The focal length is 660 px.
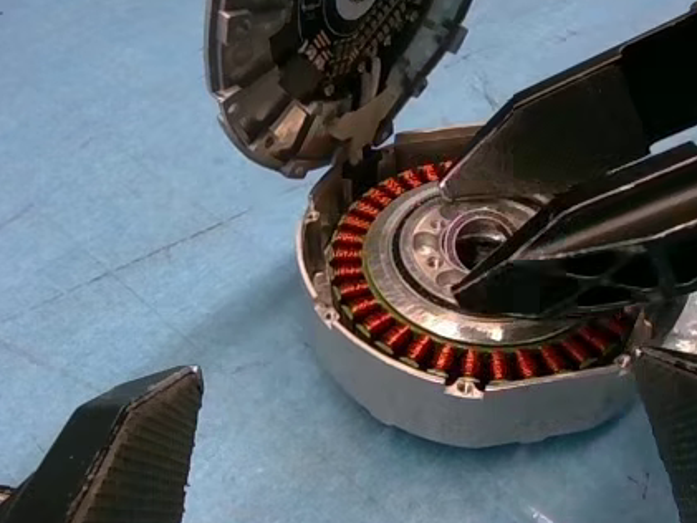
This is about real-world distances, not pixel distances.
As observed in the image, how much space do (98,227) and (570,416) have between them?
14.5 cm

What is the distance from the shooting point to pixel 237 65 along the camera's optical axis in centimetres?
13.0

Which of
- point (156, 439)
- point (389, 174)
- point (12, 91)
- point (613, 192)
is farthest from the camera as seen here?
point (12, 91)

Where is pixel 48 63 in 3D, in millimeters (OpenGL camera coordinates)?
(-122, 81, -270)

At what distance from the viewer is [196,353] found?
0.170m

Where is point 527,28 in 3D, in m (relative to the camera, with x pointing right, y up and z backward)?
(0.074, 0.096, -0.273)

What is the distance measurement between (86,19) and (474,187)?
22.3 centimetres

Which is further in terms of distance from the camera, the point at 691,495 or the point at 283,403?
the point at 283,403

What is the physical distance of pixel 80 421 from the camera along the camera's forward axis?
0.079 metres

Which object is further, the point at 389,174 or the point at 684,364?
the point at 389,174

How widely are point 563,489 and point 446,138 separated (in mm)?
101

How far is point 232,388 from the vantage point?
16.3cm

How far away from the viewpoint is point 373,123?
172 millimetres

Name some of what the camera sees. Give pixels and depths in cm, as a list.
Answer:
- housing [471, 323]: 14.2 cm
- lid [346, 10]: 14.8 cm

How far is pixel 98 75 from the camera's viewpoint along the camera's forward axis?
262 millimetres

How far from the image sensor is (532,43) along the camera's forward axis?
0.868 ft

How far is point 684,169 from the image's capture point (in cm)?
11.2

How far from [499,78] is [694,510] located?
0.191 meters
